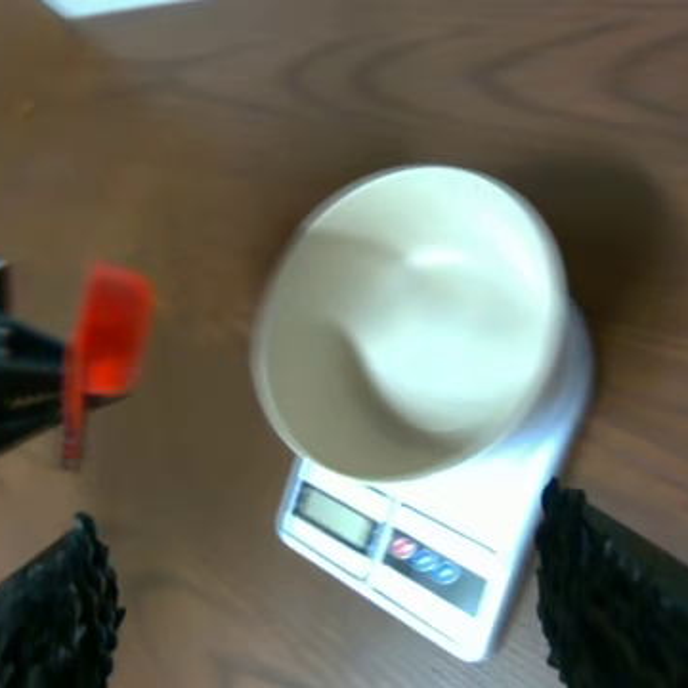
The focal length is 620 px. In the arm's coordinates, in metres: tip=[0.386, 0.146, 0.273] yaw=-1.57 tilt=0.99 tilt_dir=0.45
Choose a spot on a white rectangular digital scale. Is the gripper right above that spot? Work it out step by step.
White rectangular digital scale: at (421, 541)
Where the gripper would land: (617, 603)
Gap right in the image ≈ -0.095 m
Gap up in the image ≈ 0.033 m
Image right, in the arm's axes = (cos(yaw), sin(yaw)) = (cos(-1.57), sin(-1.57)) = (0.001, -1.000)
Image up, in the arm's axes = (-sin(yaw), cos(yaw)) = (1.000, 0.001)
Move = gap right × image right + gap up × image up = -0.095 × (0.001, -1.000) + 0.033 × (1.000, 0.001) = (0.033, 0.095) m
Target = tip + move = (0.386, 0.146) + (0.033, 0.095) = (0.419, 0.241) m
Distance to move = √(0.033² + 0.095²) = 0.101 m
Lined up (within 0.02 m)? 0.101 ≥ 0.02, so no
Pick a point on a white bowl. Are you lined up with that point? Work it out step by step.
White bowl: at (409, 327)
Where the gripper would land: (617, 603)
Gap right in the image ≈ -0.083 m
Gap up in the image ≈ 0.156 m
Image right, in the arm's axes = (cos(yaw), sin(yaw)) = (cos(-1.57), sin(-1.57)) = (0.001, -1.000)
Image up, in the arm's axes = (-sin(yaw), cos(yaw)) = (1.000, 0.001)
Move = gap right × image right + gap up × image up = -0.083 × (0.001, -1.000) + 0.156 × (1.000, 0.001) = (0.156, 0.083) m
Target = tip + move = (0.386, 0.146) + (0.156, 0.083) = (0.542, 0.229) m
Distance to move = √(0.156² + 0.083²) = 0.177 m
Lined up (within 0.02 m)? 0.177 ≥ 0.02, so no
